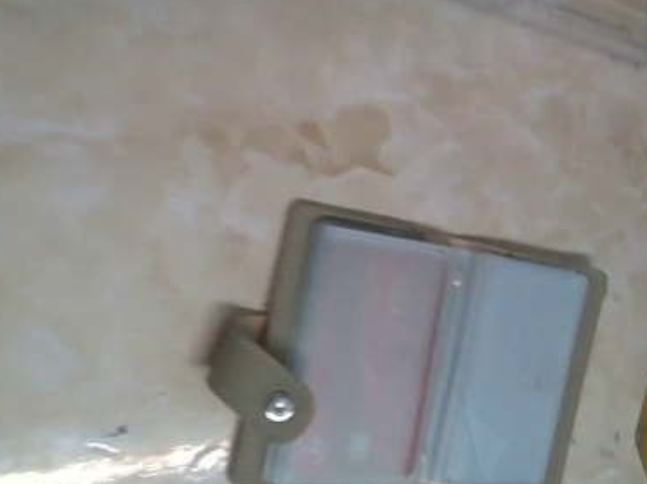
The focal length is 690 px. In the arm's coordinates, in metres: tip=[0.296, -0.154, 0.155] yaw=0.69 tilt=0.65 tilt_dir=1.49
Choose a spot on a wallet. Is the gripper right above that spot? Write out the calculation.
Wallet: at (415, 354)
Where the gripper would land: (99, 255)
Error right in the image ≈ 0.117 m
Error up in the image ≈ -0.045 m
Image right, in the arm's axes = (cos(yaw), sin(yaw)) = (cos(0.69), sin(0.69)) = (0.771, 0.637)
Image up, in the arm's axes = (-sin(yaw), cos(yaw)) = (-0.637, 0.771)
Move = error right × image right + error up × image up = 0.117 × (0.771, 0.637) + (-0.045) × (-0.637, 0.771) = (0.119, 0.040) m
Goal = tip + move = (0.296, -0.154) + (0.119, 0.040) = (0.415, -0.114) m
Length of the move = √(0.119² + 0.040²) = 0.126 m
Lined up (within 0.02 m)? 0.126 ≥ 0.02, so no
